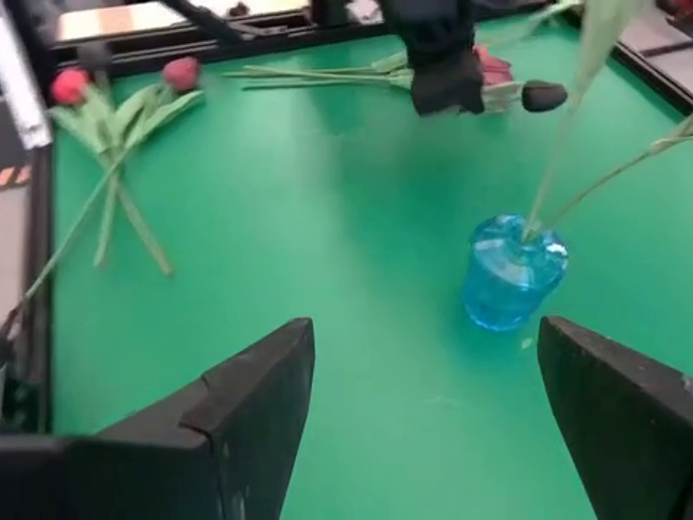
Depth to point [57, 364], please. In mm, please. 374 millimeters
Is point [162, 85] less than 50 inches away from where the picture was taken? yes
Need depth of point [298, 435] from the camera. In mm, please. 93 millimeters
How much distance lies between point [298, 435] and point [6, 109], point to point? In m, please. 0.638 meters
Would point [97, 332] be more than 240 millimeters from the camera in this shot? yes
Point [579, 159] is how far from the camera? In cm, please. 50.6 centimeters
